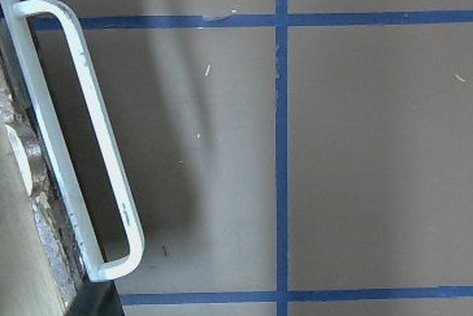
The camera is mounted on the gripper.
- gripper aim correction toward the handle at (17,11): Left: 15.0 cm, up: 7.5 cm.
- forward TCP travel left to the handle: 20.1 cm.
